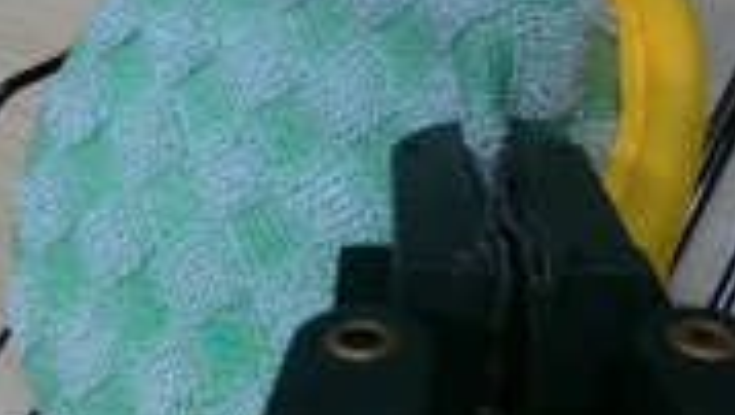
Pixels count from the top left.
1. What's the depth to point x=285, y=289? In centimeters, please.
About 11.6 centimeters.
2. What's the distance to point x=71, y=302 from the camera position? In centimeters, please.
About 14.0 centimeters.
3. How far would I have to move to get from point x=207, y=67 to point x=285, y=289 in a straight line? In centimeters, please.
About 4.0 centimeters.
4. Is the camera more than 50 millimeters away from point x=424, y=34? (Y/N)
Y.
